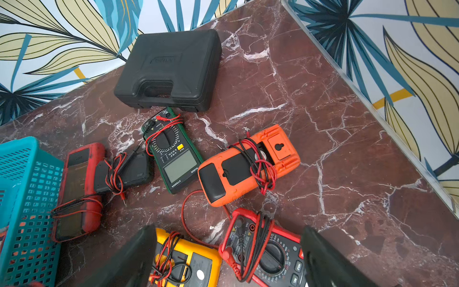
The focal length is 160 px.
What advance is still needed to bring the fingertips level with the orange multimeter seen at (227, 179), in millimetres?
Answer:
150mm
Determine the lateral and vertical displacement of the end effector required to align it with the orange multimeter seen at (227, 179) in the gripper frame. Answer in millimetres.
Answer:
1mm to the right, 85mm down
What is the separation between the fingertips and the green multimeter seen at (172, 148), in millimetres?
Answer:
268mm
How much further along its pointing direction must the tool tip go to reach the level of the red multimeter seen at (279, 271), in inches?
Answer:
2.3in
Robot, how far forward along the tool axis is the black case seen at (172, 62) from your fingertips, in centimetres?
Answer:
34.6cm
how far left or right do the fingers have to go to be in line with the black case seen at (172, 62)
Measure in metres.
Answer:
0.125m to the left
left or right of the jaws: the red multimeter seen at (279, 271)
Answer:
Right
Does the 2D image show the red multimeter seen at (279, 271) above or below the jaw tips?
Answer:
Below
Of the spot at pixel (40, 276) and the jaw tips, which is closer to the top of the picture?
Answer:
The jaw tips
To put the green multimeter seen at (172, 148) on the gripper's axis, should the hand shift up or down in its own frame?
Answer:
Down
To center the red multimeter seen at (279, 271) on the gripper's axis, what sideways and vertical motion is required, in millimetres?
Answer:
71mm to the right, 151mm down
